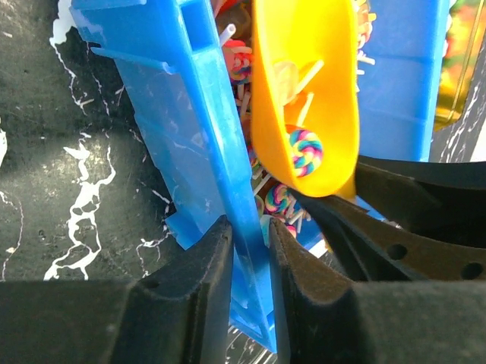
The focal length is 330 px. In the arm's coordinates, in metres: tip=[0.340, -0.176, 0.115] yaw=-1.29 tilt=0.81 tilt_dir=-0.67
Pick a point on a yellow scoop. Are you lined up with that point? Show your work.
Yellow scoop: at (304, 30)
Where the gripper would land, going straight down: (190, 185)
Error right in the image: about 0.043 m
Error up in the image: about 0.079 m
Image right, in the arm's axes = (cos(yaw), sin(yaw)) = (cos(-1.29), sin(-1.29)) = (0.277, -0.961)
Image up, in the arm's axes = (-sin(yaw), cos(yaw)) = (0.961, 0.277)
Move = error right * image right + error up * image up = 0.043 * (0.277, -0.961) + 0.079 * (0.961, 0.277) = (0.088, -0.019) m
Goal = tip + move = (0.340, -0.176) + (0.088, -0.019) = (0.428, -0.195) m
Length of the move = sqrt(0.088^2 + (-0.019)^2) = 0.090 m
Lined up (within 0.02 m)? 0.090 >= 0.02, so no
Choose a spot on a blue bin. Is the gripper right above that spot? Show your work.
Blue bin: at (157, 36)
Where the gripper would land, going straight down: (190, 185)
Error right in the image: about -0.034 m
Error up in the image: about 0.078 m
Image right, in the arm's axes = (cos(yaw), sin(yaw)) = (cos(-1.29), sin(-1.29)) = (0.277, -0.961)
Image up, in the arm's axes = (-sin(yaw), cos(yaw)) = (0.961, 0.277)
Move = error right * image right + error up * image up = -0.034 * (0.277, -0.961) + 0.078 * (0.961, 0.277) = (0.066, 0.054) m
Goal = tip + move = (0.340, -0.176) + (0.066, 0.054) = (0.406, -0.122) m
Length of the move = sqrt(0.066^2 + 0.054^2) = 0.085 m
Lined up (within 0.02 m)? 0.085 >= 0.02, so no
